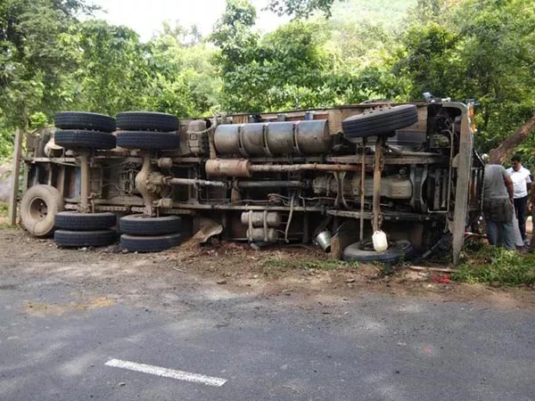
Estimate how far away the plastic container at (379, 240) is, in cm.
626.6
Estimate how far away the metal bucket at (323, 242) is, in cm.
719.5
